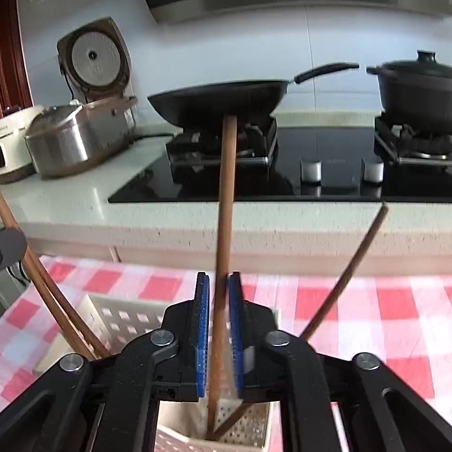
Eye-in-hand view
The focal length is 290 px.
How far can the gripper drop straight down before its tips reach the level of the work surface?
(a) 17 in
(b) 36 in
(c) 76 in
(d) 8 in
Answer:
d
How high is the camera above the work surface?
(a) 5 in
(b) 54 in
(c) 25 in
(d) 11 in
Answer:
d
